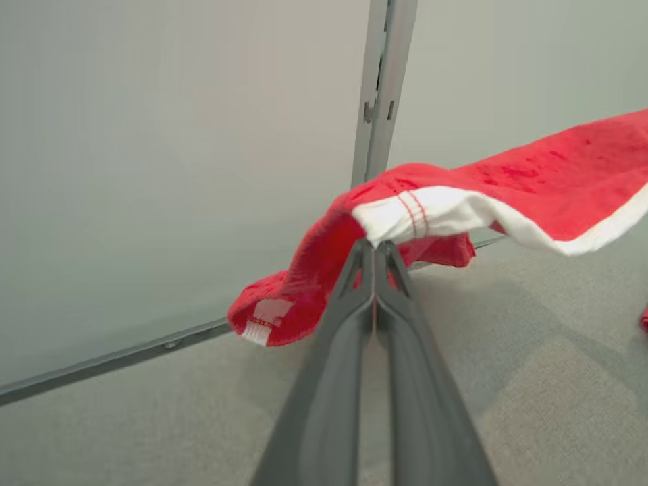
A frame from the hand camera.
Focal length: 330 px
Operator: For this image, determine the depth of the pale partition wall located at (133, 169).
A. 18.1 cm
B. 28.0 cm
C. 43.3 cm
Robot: C
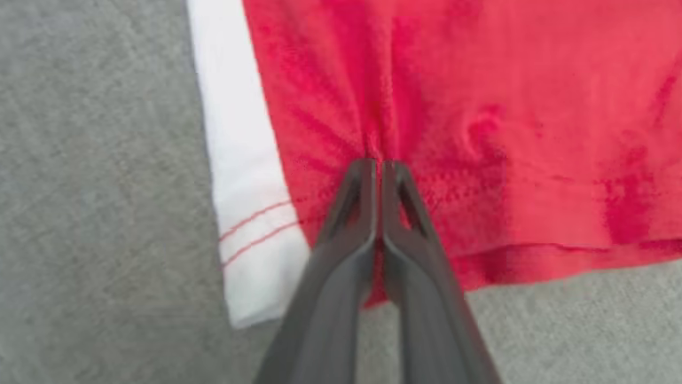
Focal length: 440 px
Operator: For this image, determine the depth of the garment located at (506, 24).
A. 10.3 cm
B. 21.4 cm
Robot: A
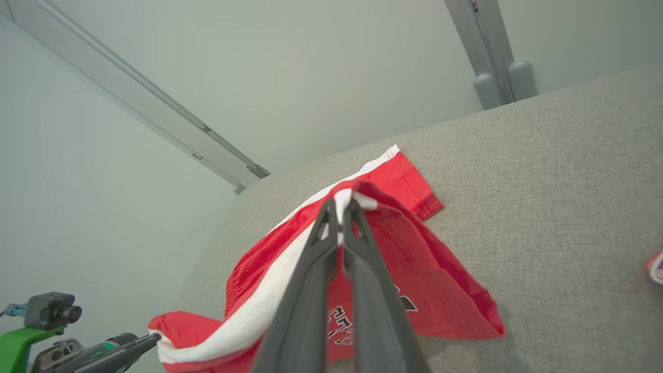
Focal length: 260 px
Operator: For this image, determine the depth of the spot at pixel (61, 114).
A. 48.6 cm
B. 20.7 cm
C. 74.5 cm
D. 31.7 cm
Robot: C
